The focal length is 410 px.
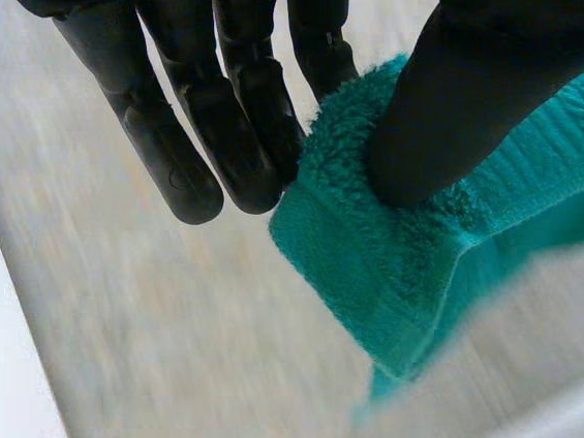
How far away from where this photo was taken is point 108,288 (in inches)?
23.84

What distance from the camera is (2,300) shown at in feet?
1.927

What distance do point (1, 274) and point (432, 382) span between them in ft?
2.143

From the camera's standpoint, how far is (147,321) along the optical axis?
0.600 metres

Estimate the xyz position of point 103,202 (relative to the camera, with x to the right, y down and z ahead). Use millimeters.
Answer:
(-287, -25, 625)

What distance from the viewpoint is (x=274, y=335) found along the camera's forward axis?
1.973 ft

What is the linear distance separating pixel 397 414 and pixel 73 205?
0.577m

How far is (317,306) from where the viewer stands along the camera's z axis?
60.6cm

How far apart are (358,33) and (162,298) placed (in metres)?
0.538

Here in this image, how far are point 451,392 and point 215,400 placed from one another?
34.6 centimetres

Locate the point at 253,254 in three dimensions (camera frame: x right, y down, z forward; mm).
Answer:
(-58, 54, 618)

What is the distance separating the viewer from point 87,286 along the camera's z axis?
605mm

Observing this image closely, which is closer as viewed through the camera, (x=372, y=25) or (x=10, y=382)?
(x=10, y=382)

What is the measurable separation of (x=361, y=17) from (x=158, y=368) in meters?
0.653

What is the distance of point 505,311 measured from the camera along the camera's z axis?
2.008 feet

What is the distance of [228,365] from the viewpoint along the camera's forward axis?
59.4 centimetres

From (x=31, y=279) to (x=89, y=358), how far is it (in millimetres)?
147

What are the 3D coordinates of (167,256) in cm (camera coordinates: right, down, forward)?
(-18.6, 5.7, 61.4)

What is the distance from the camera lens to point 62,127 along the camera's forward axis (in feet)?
2.099
